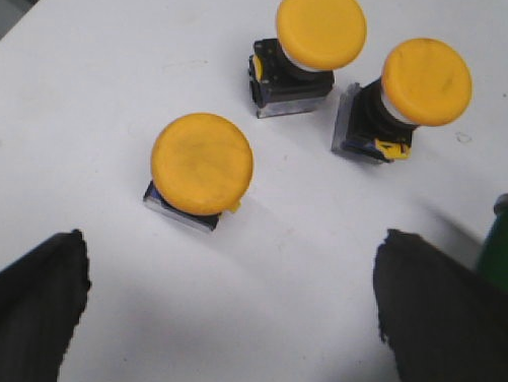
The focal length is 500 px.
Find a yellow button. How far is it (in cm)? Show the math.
Position in the image: (203, 157)
Edge pixels: (151, 164), (252, 164)
Span in the image = 252 - 151 = 101 px
Real span ≈ 3.7 cm
Distance = focal length · real span / span in the image = 500 · 3.7 / 101 = 18.3 cm
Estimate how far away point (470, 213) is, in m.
0.273
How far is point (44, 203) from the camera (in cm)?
24.1
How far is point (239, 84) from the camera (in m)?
0.273
